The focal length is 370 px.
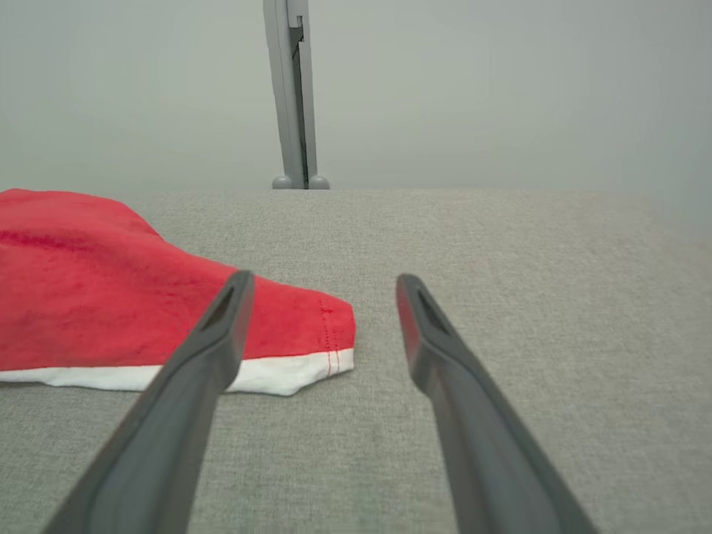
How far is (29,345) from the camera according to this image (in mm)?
182

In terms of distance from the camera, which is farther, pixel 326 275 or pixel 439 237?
pixel 439 237

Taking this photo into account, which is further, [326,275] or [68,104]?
[68,104]

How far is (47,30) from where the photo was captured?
1.702 feet

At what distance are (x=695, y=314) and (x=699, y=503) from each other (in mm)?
135

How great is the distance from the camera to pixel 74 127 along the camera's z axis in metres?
0.620

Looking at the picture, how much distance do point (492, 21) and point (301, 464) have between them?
23.74 inches

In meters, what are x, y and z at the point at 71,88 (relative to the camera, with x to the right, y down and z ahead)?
(-0.492, -0.310, 0.576)

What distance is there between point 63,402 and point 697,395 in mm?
339

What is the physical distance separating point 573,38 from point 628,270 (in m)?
0.429

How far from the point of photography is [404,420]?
18.1cm

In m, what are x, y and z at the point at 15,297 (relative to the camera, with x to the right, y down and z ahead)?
(-0.187, 0.017, 0.182)

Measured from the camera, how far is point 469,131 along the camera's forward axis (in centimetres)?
61.7

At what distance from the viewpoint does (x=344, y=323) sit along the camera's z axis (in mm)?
204

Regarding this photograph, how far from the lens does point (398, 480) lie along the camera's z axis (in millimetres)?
161

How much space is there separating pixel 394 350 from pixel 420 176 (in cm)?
51.5

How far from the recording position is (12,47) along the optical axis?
53.3 cm

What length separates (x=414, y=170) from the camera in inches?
26.18

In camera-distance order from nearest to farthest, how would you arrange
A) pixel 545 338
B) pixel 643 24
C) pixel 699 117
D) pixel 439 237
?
pixel 545 338 < pixel 439 237 < pixel 643 24 < pixel 699 117

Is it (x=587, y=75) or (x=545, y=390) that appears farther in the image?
(x=587, y=75)

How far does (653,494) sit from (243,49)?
0.657 m

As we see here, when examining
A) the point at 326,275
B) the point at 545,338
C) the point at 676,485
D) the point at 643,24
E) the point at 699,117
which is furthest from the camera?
the point at 699,117

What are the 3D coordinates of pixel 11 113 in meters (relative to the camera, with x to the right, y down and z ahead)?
(-0.639, -0.285, 0.602)
